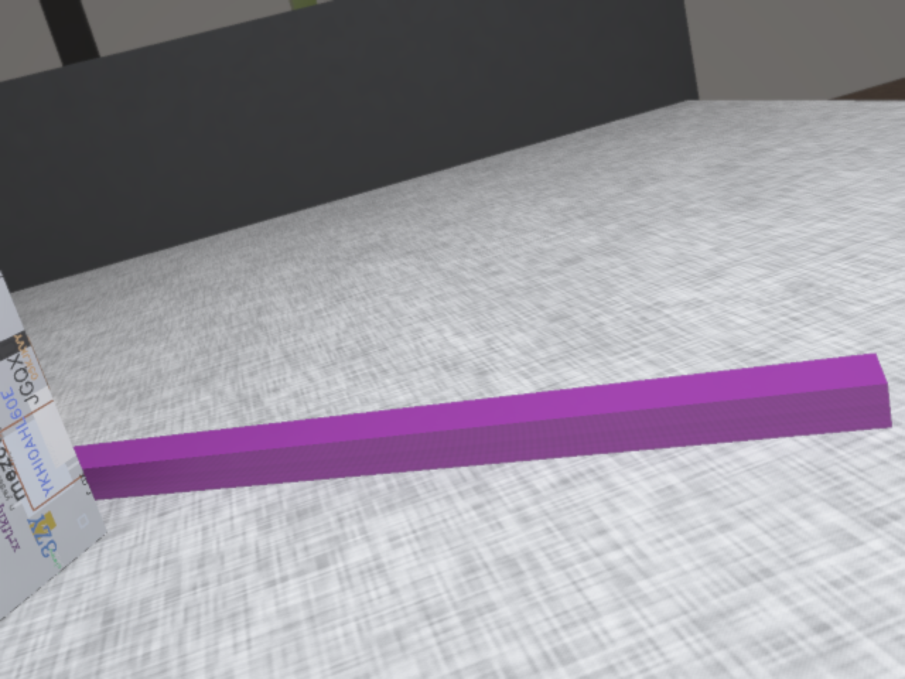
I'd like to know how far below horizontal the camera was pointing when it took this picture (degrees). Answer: 18
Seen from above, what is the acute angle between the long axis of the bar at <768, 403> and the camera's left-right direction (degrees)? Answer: 16
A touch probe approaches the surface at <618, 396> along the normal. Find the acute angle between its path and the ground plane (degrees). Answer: 90
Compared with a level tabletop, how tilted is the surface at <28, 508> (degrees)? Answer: 90
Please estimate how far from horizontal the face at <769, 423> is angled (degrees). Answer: 90
